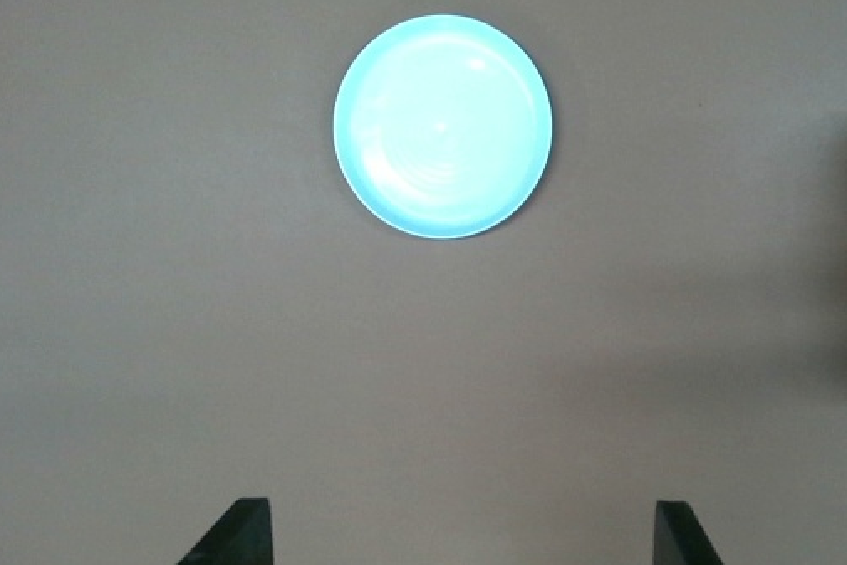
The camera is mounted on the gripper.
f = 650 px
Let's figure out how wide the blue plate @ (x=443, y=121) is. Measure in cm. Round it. 19 cm
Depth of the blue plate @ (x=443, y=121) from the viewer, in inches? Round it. 22 in
